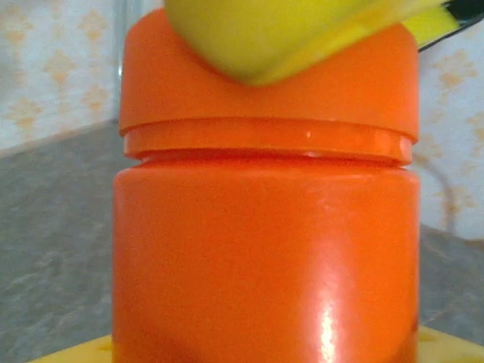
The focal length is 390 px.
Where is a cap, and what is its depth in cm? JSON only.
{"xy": [352, 104], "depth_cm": 5.3}
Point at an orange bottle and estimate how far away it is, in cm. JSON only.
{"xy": [267, 217], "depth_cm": 5.0}
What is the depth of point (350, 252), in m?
0.053
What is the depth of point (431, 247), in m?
0.532
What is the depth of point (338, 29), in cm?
4.1
